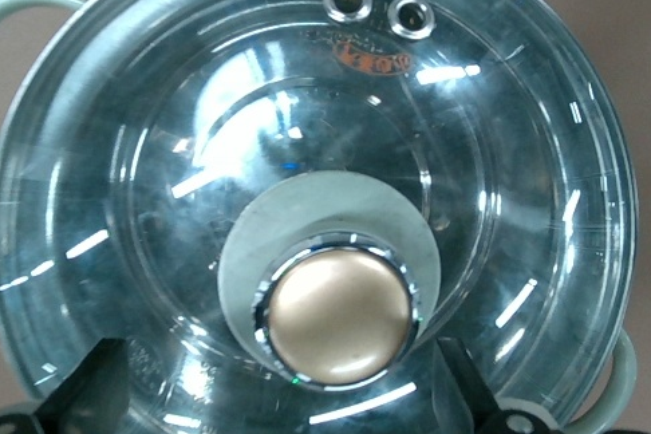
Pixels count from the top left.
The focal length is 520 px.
> Could a parallel gripper set to 1.8 cm close around the round metal knob? (yes/no)
No
